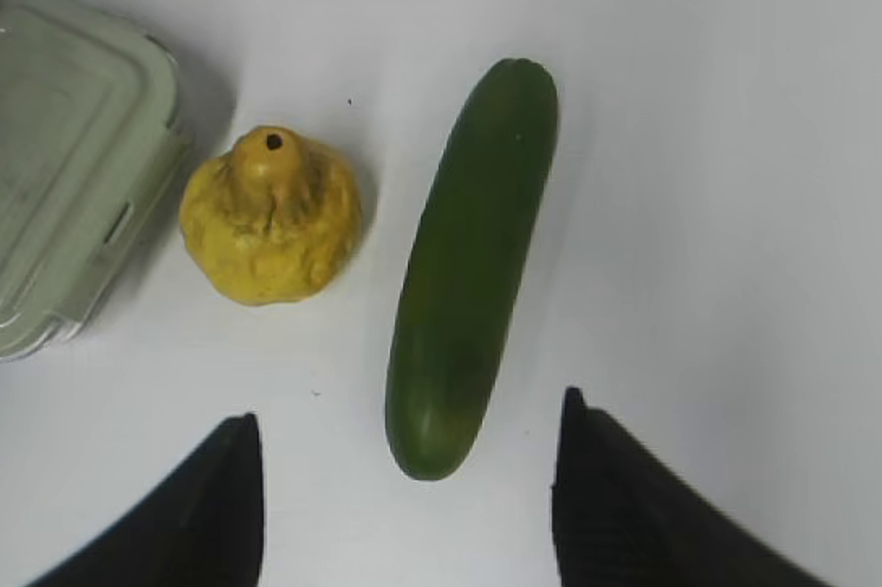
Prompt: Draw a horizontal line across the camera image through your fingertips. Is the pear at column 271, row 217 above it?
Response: yes

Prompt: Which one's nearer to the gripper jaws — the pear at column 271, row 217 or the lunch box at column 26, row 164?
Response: the pear

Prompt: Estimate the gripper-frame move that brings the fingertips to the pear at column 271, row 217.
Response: left: 47 mm / down: 21 mm / forward: 178 mm

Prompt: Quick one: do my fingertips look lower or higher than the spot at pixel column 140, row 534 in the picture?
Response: higher

